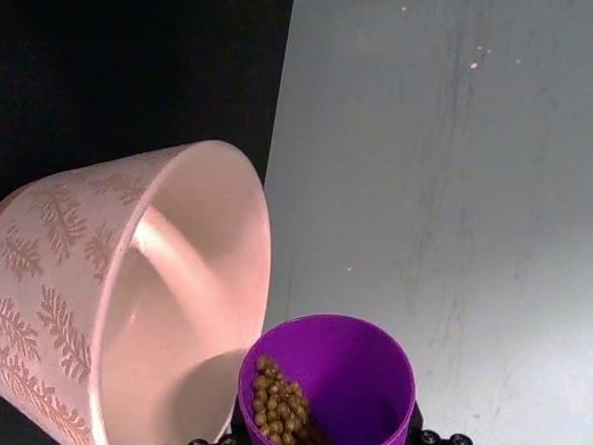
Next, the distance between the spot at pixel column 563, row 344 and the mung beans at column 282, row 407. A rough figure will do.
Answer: 59 centimetres.
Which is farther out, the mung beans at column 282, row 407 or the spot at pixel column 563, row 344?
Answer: The spot at pixel column 563, row 344.
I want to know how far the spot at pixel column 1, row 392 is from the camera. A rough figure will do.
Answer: 16 centimetres.
